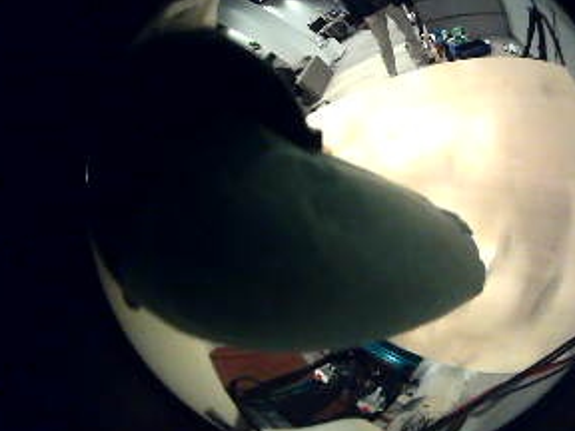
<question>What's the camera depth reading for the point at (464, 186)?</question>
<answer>approx. 112 millimetres</answer>
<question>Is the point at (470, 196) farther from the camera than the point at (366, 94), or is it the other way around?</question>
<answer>the point at (366, 94)</answer>
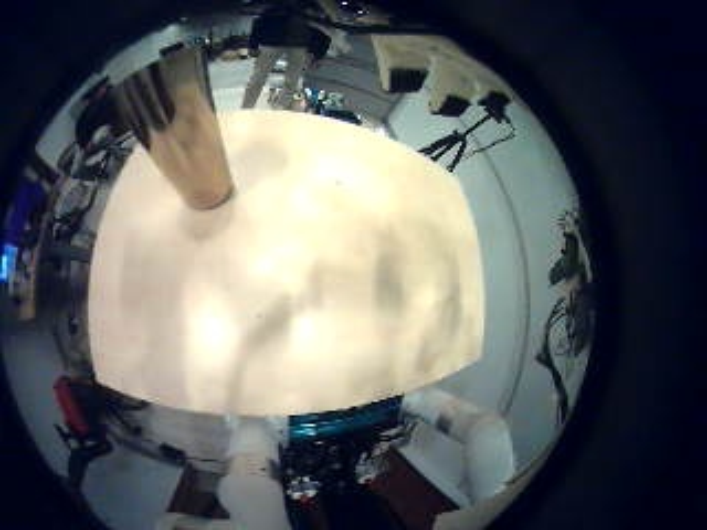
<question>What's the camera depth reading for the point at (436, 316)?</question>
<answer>approx. 317 millimetres</answer>
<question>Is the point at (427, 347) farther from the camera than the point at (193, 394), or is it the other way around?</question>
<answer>the point at (427, 347)</answer>
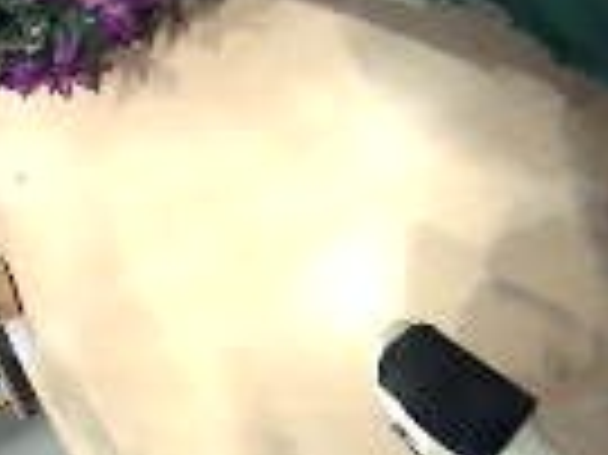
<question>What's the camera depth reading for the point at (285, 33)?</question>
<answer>approx. 104 millimetres</answer>
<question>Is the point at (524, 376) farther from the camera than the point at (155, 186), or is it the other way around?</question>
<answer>the point at (155, 186)</answer>
